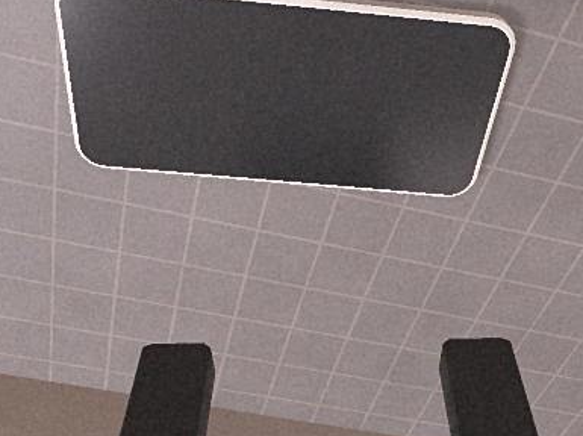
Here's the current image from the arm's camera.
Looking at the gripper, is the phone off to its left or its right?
left
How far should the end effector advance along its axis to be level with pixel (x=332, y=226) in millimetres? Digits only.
115
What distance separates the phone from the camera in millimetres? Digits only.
213
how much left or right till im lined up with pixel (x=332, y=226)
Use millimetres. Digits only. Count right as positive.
4
